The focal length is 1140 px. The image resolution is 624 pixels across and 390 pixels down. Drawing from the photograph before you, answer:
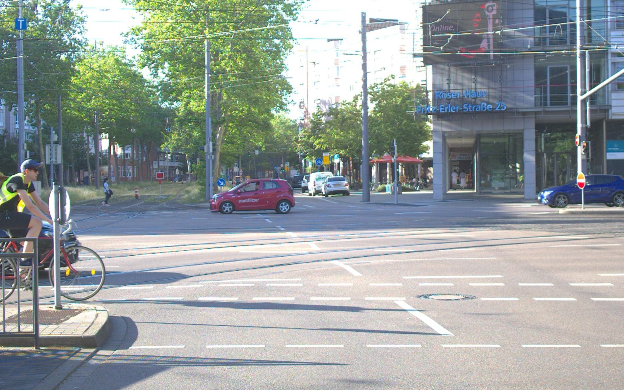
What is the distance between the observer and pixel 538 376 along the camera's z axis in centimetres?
878

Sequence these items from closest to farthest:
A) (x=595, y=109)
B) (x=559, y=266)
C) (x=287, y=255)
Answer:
(x=559, y=266) < (x=287, y=255) < (x=595, y=109)

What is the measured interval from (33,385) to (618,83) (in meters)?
55.4

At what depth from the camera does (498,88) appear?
208 ft

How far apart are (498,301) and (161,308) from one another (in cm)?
413

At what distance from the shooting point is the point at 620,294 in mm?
15012

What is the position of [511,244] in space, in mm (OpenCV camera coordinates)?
(4374, 1082, 24953)

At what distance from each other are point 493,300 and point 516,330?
271 cm

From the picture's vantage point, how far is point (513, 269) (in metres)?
18.5

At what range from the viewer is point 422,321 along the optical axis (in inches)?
475

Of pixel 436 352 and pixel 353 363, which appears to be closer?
pixel 353 363

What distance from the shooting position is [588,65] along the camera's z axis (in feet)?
191

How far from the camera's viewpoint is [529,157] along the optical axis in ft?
230

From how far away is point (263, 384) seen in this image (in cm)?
839

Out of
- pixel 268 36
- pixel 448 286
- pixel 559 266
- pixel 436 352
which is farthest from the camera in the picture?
pixel 268 36

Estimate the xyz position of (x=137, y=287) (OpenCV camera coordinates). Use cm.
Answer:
(-251, 132, 1639)

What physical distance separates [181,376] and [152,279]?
8833mm

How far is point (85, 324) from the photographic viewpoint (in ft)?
35.6

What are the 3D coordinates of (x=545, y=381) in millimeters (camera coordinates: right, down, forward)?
(1773, 1409, 8671)

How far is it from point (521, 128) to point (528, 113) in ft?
3.02

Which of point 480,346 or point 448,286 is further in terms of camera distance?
point 448,286

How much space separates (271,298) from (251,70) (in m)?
64.6

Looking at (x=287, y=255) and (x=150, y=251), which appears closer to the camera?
(x=287, y=255)
